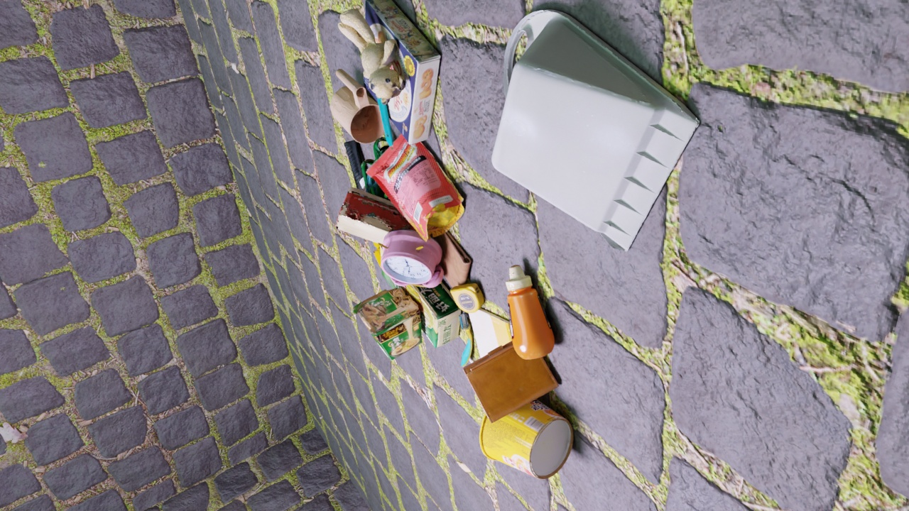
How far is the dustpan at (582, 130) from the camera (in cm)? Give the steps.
Endpoints: (504, 50), (678, 161)
Physical size: about 25.2 cm
Size in the image = sqrt((678 - 504)^2 + (161 - 50)^2) = 206 px
Focal length: about 650 px
Depth = focal length * physical size / size in the image = 650 * 25.2 / 206 = 79.5 cm
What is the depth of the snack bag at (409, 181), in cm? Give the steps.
Endpoints: (387, 148), (452, 226)
Physical size: about 18.4 cm
Size in the image = sqrt((452 - 387)^2 + (226 - 148)^2) = 102 px
Depth = focal length * physical size / size in the image = 650 * 18.4 / 102 = 117.3 cm
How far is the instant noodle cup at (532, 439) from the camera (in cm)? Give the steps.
Endpoints: (479, 439), (573, 439)
Physical size: about 16.3 cm
Size in the image = 573 - 479 = 94 px
Depth = focal length * physical size / size in the image = 650 * 16.3 / 94 = 112.7 cm
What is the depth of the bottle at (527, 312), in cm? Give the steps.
Endpoints: (509, 267), (540, 358)
Physical size: about 15.3 cm
Size in the image = sqrt((540 - 509)^2 + (358 - 267)^2) = 96 px
Depth = focal length * physical size / size in the image = 650 * 15.3 / 96 = 103.6 cm
